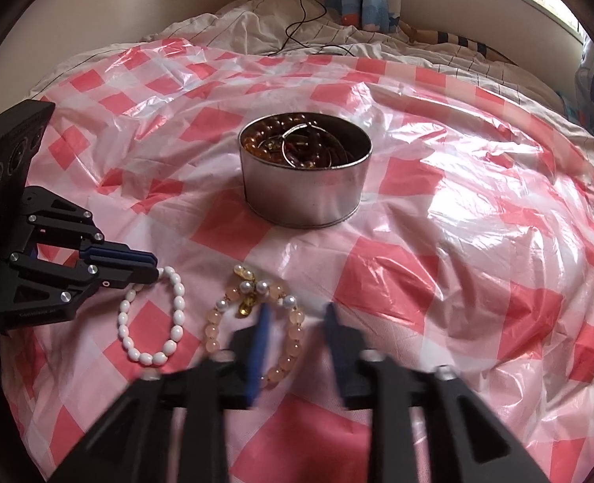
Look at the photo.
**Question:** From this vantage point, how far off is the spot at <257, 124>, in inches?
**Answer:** The camera sees the spot at <257, 124> at a depth of 7.1 in.

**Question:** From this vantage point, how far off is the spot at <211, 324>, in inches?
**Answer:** The camera sees the spot at <211, 324> at a depth of 5.1 in.

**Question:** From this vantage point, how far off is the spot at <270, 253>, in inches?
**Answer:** The camera sees the spot at <270, 253> at a depth of 5.8 in.

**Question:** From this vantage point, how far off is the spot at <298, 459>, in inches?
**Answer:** The camera sees the spot at <298, 459> at a depth of 3.1 in.

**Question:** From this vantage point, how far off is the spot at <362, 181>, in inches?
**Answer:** The camera sees the spot at <362, 181> at a depth of 6.5 in.

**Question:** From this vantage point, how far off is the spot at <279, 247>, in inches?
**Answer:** The camera sees the spot at <279, 247> at a depth of 5.9 in.

